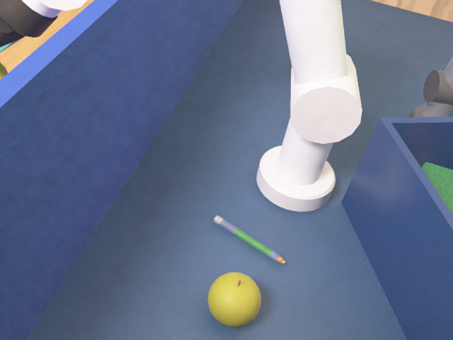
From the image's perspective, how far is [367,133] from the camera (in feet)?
3.074

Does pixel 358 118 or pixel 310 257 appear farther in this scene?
pixel 310 257

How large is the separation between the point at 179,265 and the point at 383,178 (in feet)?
0.967

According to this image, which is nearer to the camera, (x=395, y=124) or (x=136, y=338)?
(x=136, y=338)

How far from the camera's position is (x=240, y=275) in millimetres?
603

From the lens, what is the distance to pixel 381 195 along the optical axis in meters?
0.681

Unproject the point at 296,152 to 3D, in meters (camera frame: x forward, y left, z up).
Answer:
(0.722, -0.100, 0.025)

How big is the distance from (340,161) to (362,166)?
14.1 centimetres

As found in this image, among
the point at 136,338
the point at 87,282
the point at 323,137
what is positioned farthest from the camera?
the point at 323,137

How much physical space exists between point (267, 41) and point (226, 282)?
2.254 ft

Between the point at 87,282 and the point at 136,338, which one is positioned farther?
the point at 87,282

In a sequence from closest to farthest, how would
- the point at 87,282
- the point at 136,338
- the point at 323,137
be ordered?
the point at 136,338
the point at 87,282
the point at 323,137

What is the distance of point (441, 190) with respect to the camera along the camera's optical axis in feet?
2.181

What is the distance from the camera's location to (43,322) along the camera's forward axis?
58.1 centimetres

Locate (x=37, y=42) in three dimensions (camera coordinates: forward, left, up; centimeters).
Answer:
(251.6, 93.7, 63.1)

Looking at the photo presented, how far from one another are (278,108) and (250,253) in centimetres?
35.1

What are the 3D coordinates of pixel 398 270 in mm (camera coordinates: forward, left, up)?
(650, -220, -130)

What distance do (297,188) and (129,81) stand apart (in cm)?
29.2

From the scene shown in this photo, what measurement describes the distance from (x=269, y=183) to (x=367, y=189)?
14.1 cm

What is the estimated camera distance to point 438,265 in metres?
0.572

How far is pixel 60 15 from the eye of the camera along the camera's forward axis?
2739 millimetres

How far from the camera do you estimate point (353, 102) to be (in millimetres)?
632

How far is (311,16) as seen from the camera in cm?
57.7
